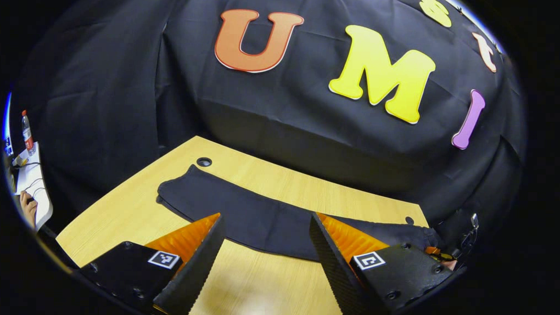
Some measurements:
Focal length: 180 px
Is the spot at 339,269 nearer to the point the photo was taken from than the spot at 223,140? Yes or no? yes
i need the depth for the spot at 187,113
A rough figure will do. Say it as you would aloud. sixty-eight centimetres
How far is the spot at 241,71 from me, looking through this camera? A rough figure will do. Say it as you would aloud. fifty-three centimetres
Which is the more faraway one, the spot at 317,28 or the spot at 270,153? the spot at 270,153
The spot at 305,101 is how far from the camera? A rough figure will do. Say it as you would aloud. fifty-three centimetres
